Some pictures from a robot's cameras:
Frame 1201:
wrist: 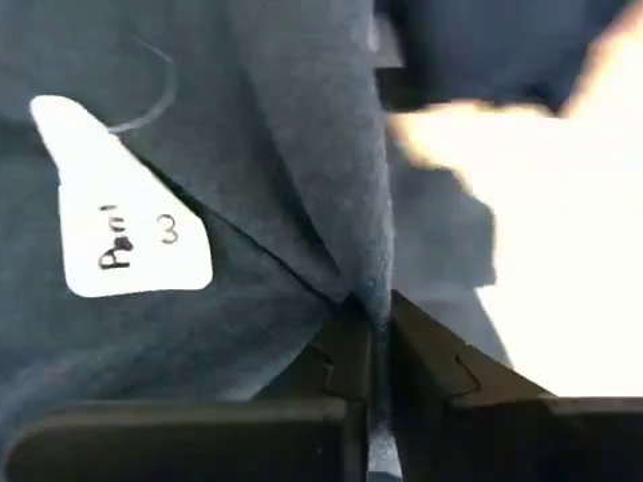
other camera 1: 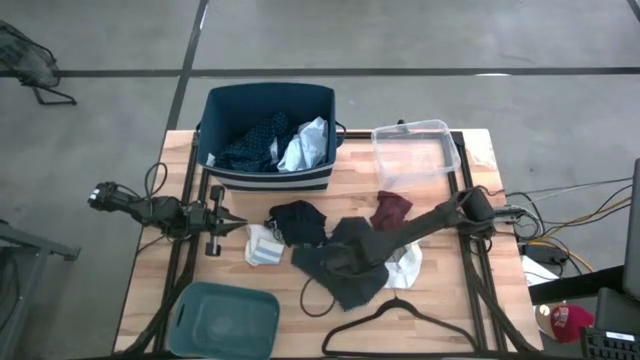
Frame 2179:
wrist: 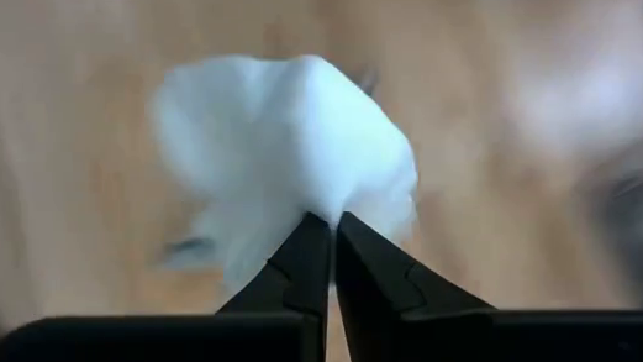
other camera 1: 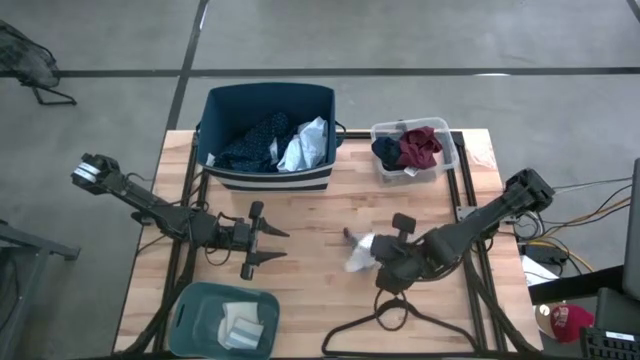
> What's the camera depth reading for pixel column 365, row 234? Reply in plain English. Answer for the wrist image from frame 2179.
The distance between the camera and pixel column 365, row 234 comes out to 0.090 m.
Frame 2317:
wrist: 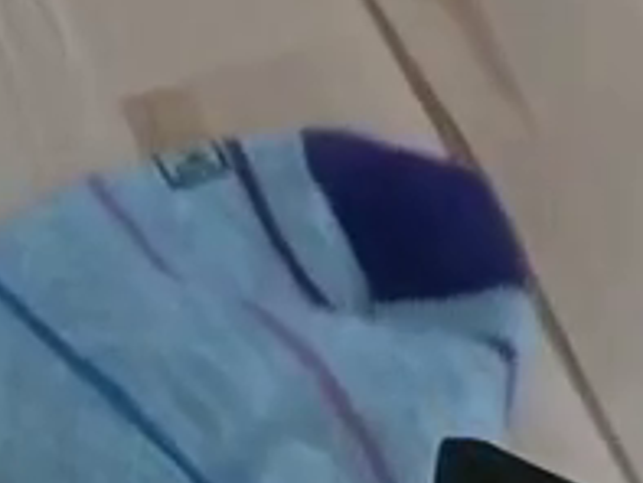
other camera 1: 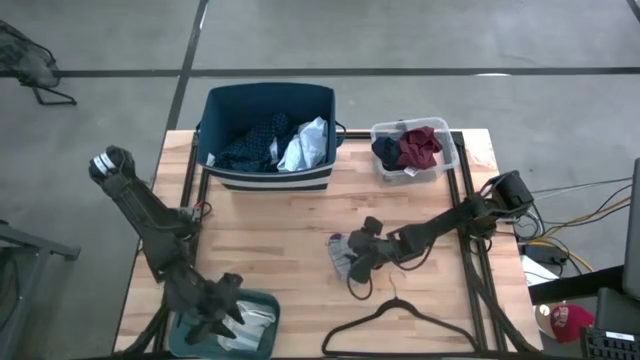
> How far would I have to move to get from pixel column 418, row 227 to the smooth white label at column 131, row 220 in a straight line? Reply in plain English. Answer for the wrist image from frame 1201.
A string stretched from pixel column 418, row 227 to the smooth white label at column 131, row 220 would measure 0.104 m.
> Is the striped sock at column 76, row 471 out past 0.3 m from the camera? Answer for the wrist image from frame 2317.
no
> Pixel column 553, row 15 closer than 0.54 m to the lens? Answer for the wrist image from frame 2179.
yes
